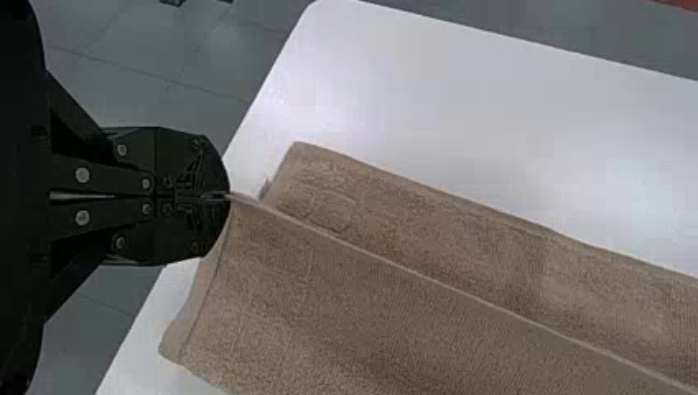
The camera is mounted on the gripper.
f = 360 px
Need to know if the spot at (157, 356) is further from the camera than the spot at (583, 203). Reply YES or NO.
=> NO
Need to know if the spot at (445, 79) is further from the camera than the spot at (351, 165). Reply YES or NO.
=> YES
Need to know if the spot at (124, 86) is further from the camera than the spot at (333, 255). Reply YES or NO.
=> YES
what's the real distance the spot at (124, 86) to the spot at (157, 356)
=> about 147.7 cm
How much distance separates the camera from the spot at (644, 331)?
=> about 24.7 cm
